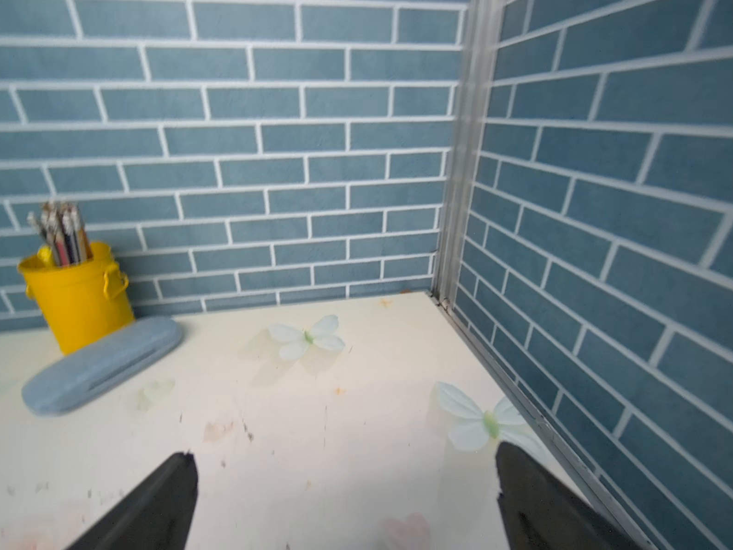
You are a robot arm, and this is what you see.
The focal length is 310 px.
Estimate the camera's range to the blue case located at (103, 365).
35.4 cm
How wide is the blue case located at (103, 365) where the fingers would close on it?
5.7 cm
